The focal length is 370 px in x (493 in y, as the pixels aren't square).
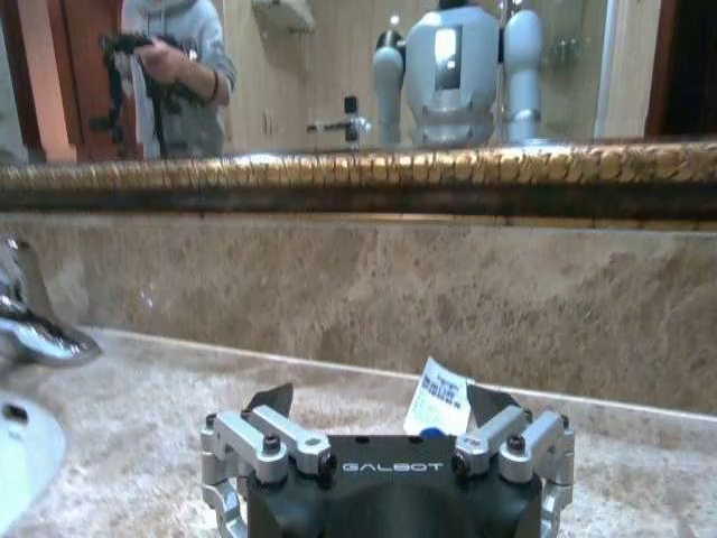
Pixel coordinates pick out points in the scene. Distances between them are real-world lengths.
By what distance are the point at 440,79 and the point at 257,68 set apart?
61.27 inches

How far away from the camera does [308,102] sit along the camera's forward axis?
2.82 metres

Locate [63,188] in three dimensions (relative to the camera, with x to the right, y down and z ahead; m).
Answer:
(-0.407, -0.091, 0.493)

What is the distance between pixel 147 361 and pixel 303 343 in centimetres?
19.4

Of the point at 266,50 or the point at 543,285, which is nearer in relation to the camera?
the point at 543,285

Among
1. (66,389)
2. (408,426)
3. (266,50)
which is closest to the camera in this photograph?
(408,426)

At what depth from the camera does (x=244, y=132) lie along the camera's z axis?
220.1 centimetres

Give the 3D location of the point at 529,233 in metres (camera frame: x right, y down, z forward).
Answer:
(0.156, -0.031, 0.338)

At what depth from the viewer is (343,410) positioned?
348mm

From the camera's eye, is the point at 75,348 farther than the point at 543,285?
Yes

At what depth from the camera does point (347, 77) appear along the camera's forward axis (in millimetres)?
2720

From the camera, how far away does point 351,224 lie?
38.8 cm

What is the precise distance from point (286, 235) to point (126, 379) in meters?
0.22

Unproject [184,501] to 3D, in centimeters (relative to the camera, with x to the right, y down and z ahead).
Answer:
(-12.8, 12.0, 26.1)

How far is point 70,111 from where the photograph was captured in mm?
2045

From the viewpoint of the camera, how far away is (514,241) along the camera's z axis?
1.124 feet

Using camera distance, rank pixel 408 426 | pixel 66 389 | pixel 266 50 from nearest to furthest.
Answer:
pixel 408 426 < pixel 66 389 < pixel 266 50

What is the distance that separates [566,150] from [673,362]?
0.17 metres

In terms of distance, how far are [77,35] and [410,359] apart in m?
2.46

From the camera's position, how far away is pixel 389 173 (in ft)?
1.16

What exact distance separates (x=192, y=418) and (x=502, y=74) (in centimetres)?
109.6

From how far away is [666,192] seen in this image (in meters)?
0.30

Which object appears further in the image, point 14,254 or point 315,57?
point 315,57
